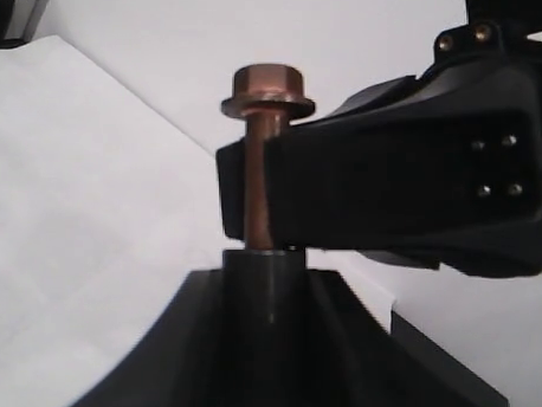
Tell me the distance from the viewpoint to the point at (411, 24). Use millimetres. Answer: 650 mm.
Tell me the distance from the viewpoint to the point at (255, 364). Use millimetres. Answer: 105 mm.
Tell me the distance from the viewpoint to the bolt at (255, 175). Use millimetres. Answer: 118 mm.
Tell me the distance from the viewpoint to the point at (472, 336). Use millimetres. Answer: 772 mm.
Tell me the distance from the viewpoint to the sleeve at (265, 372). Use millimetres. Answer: 105 mm.
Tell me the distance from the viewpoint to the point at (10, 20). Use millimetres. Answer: 770 mm.
